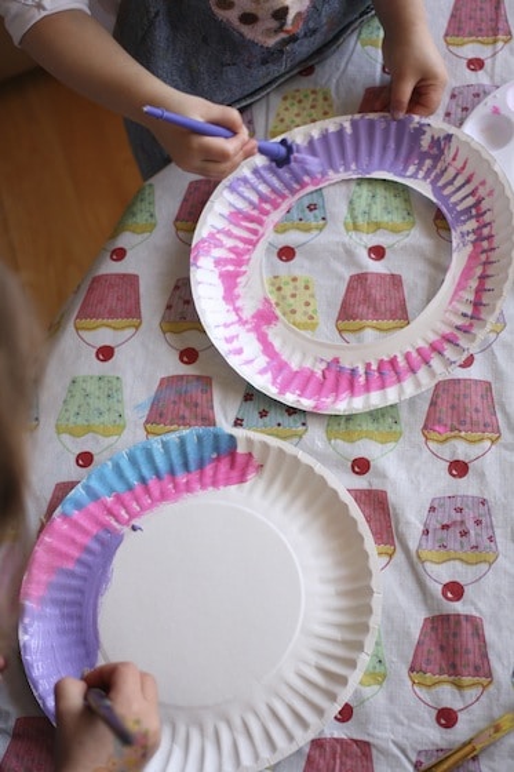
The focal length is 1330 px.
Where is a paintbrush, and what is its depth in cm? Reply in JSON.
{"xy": [215, 130], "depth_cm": 88.4}
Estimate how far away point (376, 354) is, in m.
0.878
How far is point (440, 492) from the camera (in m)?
0.840
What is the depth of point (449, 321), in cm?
87.6
